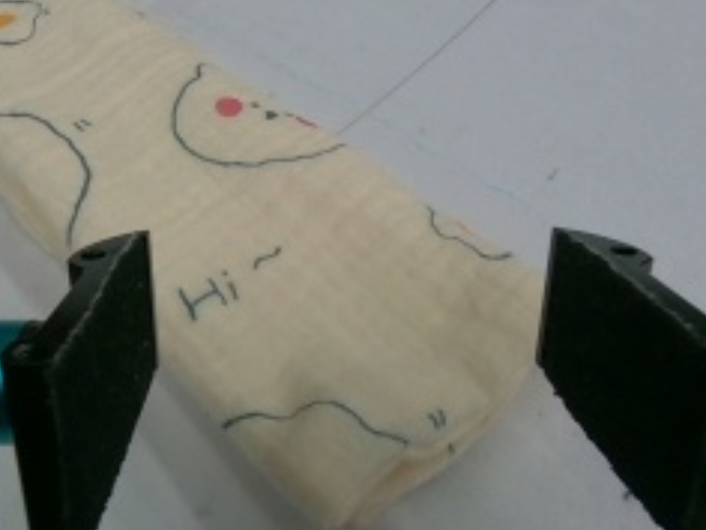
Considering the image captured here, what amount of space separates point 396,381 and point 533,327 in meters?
0.030

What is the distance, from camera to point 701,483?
0.242 feet

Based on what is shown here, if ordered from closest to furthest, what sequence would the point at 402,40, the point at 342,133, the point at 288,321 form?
the point at 288,321 → the point at 342,133 → the point at 402,40

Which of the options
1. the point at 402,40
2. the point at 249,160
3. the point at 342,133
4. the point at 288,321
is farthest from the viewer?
the point at 402,40

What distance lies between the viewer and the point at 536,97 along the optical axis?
0.194 m

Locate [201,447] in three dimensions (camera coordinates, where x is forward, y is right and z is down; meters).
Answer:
(0.144, -0.034, 0.041)

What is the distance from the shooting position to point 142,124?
0.171 meters

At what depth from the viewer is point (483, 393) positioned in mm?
127

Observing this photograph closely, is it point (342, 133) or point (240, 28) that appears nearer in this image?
point (342, 133)

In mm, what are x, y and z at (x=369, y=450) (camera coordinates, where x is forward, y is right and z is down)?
(113, 3, 32)

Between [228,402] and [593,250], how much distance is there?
72 mm

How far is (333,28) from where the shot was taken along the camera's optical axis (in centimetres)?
21.8

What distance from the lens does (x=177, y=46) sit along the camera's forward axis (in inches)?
7.47

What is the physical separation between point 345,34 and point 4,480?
166 mm

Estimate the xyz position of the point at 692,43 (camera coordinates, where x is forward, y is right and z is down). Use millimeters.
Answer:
(201, 99, -65)

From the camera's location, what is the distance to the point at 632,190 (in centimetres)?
17.4

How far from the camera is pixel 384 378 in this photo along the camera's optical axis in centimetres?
12.5

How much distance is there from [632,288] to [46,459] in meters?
0.070

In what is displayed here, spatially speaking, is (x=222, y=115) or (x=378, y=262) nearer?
(x=378, y=262)

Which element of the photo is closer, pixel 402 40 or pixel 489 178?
pixel 489 178

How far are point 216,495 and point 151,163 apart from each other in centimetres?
8.3

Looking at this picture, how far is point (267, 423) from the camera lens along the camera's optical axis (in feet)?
0.400

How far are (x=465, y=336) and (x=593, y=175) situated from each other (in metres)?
0.071
